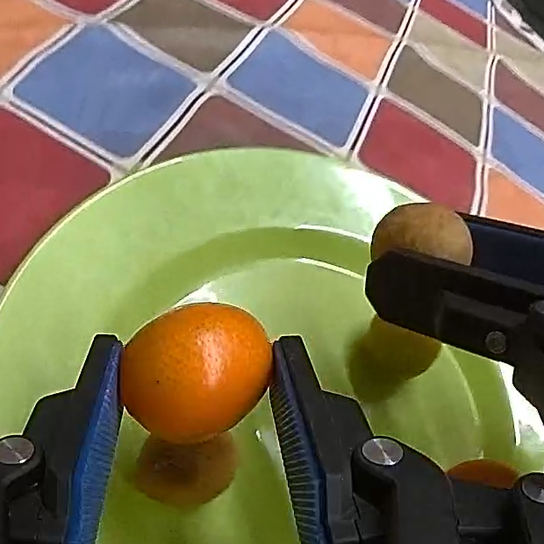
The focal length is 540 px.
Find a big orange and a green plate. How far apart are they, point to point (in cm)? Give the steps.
Big orange: pixel (195, 368), depth ≈ 10.1 cm
Green plate: pixel (268, 232), depth ≈ 20.1 cm
Gap in the image plane ≈ 3.5 cm
Depth gap = 20.1 - 10.1 = 10.0 cm
Straight-line distance = √(gap in the image plane² + depth gap²) = √(3.5² + 10.0²) = 10.6 cm
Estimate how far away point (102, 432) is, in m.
0.09
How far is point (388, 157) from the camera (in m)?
0.26
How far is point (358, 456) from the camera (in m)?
0.07
